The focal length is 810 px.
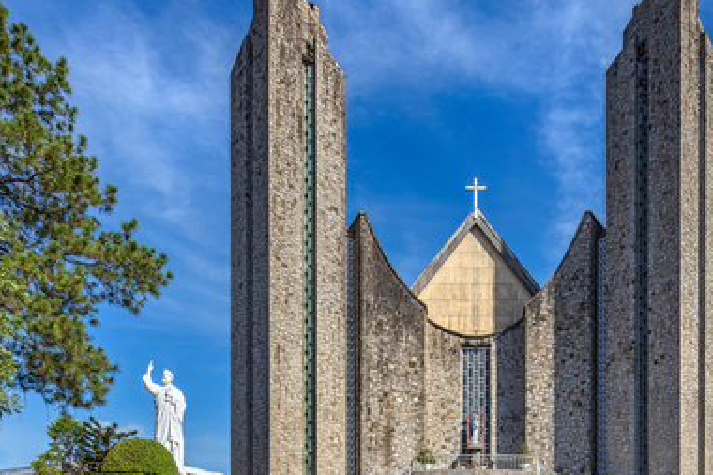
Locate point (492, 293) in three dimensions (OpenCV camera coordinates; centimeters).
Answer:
(521, 216, 3059)

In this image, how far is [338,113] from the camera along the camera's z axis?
27.4m

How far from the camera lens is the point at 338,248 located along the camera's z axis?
1050 inches

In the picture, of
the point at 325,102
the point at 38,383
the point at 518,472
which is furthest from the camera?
the point at 325,102

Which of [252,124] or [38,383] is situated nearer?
[38,383]

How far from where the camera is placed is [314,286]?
25530 mm

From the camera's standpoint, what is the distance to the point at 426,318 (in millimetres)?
27817

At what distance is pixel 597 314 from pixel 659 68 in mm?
8269

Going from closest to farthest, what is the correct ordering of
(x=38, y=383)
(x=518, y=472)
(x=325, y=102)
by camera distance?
(x=38, y=383)
(x=518, y=472)
(x=325, y=102)

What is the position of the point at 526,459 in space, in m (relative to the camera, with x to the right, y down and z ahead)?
(5.31, 6.96, 24.75)

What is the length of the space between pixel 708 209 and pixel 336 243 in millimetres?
11751

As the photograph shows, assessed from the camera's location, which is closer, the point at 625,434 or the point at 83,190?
the point at 83,190

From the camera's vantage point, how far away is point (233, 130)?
88.5 ft

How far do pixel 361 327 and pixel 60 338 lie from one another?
1244 cm

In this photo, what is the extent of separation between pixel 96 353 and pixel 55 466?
65.2 ft

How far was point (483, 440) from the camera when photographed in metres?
26.9

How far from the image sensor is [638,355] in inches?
950

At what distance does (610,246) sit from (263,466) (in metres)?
12.8

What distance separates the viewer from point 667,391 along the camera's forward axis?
74.3ft

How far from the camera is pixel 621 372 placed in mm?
24660

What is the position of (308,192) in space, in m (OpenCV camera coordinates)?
(-1.44, -1.41, 26.12)

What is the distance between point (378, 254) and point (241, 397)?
6.77 metres
